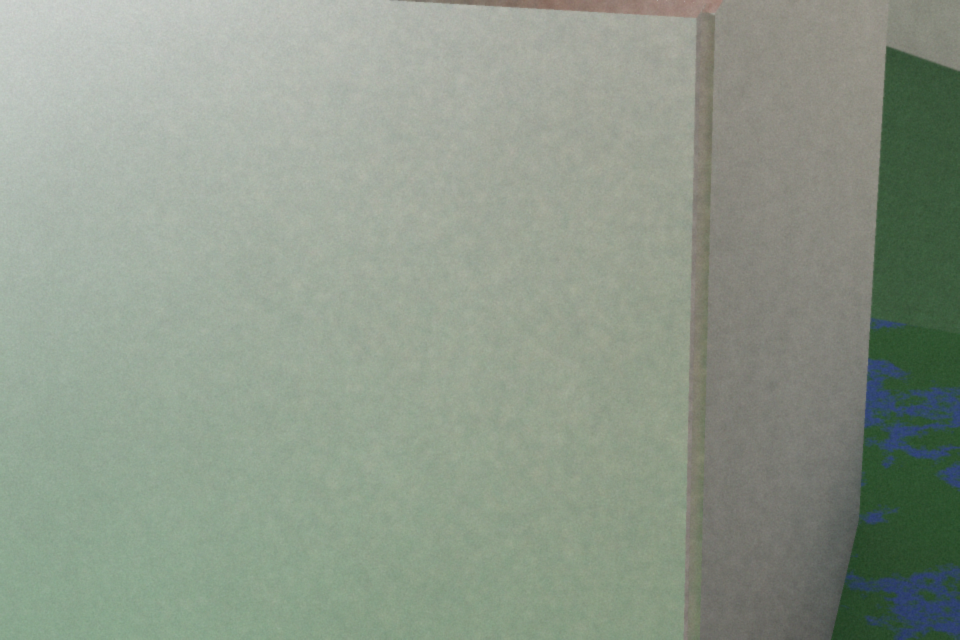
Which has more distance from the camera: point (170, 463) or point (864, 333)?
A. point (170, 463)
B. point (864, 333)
B.
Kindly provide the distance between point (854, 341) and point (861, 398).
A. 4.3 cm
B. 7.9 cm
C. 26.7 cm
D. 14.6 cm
B.
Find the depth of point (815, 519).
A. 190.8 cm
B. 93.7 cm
B.
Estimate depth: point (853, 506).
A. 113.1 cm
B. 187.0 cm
A.
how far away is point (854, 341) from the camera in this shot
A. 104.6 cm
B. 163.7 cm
A.
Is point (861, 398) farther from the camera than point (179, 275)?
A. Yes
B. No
A.
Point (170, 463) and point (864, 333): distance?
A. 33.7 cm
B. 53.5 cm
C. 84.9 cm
B.
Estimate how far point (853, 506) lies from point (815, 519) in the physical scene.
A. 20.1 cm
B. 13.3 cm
A.
